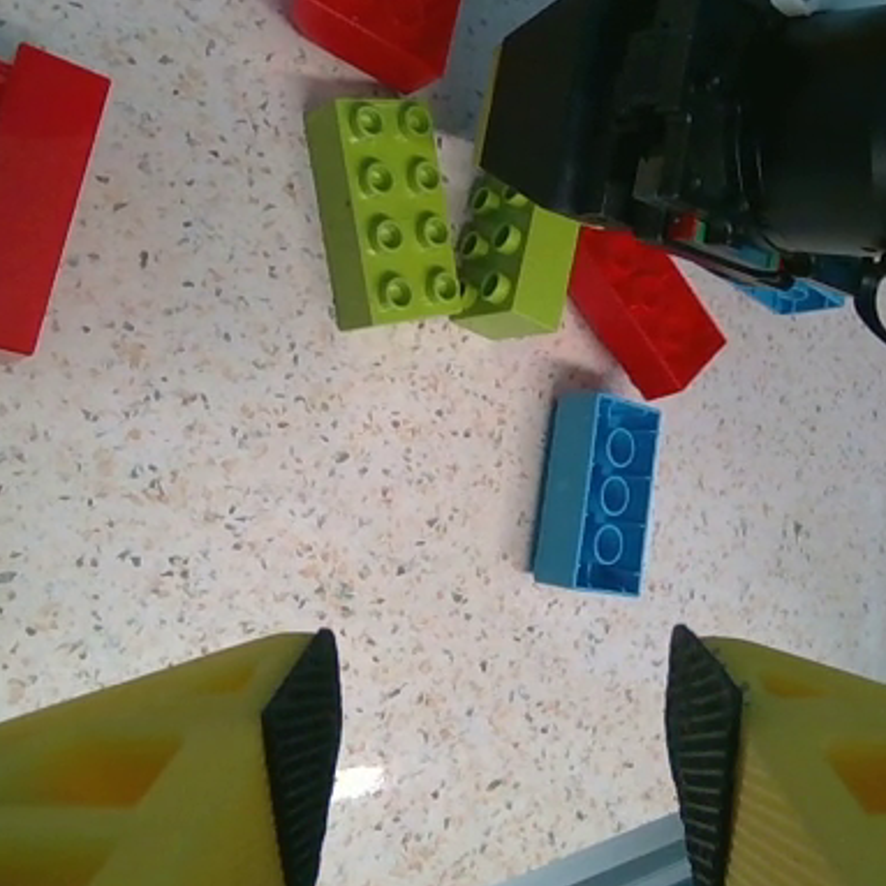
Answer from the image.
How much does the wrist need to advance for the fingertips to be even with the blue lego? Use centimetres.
17.7 centimetres
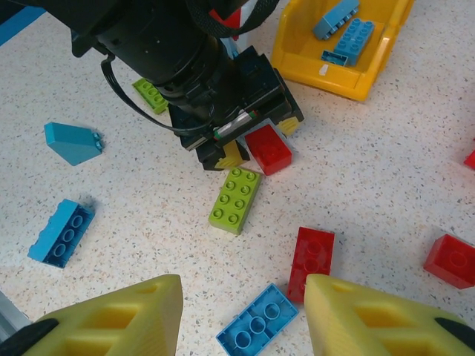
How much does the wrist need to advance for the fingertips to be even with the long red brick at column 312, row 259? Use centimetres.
12.9 centimetres
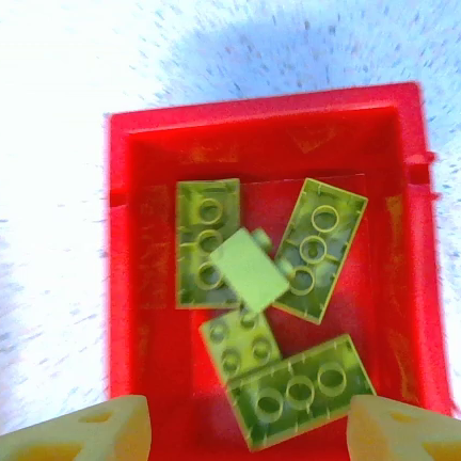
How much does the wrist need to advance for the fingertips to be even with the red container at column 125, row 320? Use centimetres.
6.1 centimetres
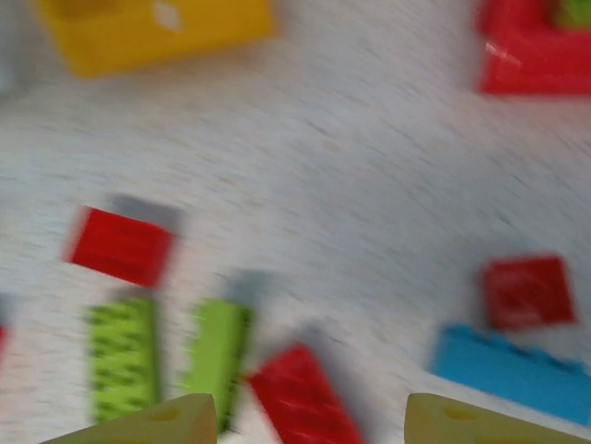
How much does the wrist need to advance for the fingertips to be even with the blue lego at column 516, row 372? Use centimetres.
6.3 centimetres
